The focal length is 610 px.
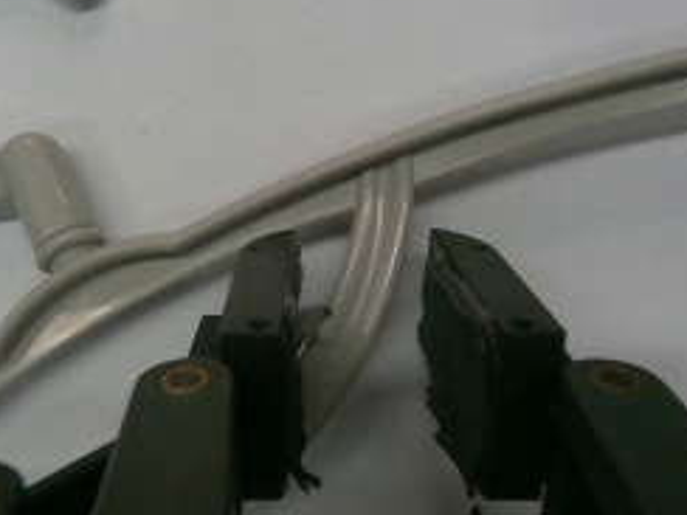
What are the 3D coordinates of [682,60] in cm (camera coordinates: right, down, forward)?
(5.5, -3.2, 10.2)

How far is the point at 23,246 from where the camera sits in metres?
0.122

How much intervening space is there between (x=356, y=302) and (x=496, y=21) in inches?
2.68

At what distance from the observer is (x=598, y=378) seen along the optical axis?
0.070 metres

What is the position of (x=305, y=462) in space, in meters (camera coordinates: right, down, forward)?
(-0.007, 0.037, 0.111)

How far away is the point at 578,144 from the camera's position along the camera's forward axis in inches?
4.04

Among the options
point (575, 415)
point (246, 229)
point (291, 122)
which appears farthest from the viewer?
point (291, 122)

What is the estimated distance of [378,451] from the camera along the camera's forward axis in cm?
11.1

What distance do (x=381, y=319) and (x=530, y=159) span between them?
36mm

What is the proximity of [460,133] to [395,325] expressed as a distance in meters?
0.032

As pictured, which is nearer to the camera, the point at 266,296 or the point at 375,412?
the point at 266,296

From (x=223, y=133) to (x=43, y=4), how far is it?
0.173ft

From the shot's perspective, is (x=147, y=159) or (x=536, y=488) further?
(x=147, y=159)

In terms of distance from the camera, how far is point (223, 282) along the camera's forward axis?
0.319 feet

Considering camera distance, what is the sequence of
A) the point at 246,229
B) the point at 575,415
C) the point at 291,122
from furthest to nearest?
the point at 291,122 > the point at 246,229 > the point at 575,415

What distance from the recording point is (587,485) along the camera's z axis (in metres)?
0.063

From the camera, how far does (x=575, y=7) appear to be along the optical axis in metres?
0.121

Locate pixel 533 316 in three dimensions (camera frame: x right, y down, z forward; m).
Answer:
(0.022, 0.007, 0.073)

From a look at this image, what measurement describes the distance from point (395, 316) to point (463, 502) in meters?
0.037

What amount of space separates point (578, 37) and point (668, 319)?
56 mm

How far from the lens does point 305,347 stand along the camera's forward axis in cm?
9.0

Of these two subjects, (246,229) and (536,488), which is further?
(246,229)

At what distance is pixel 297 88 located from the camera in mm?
123
